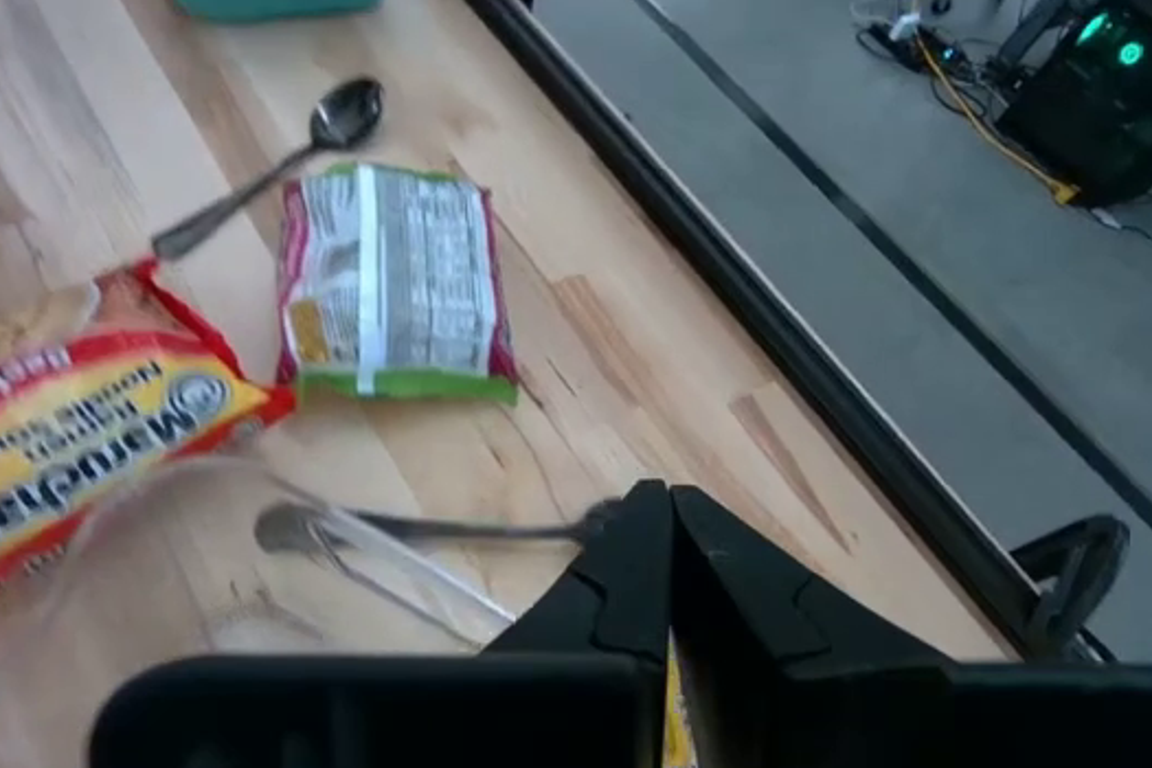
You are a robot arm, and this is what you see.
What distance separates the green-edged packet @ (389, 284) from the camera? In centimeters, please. About 33.4 cm.
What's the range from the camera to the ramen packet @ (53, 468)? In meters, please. It's about 0.256 m away.
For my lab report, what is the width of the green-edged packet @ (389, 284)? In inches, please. My estimate is 4.1 in.
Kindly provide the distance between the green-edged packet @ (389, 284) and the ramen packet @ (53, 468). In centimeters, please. 14.8 cm
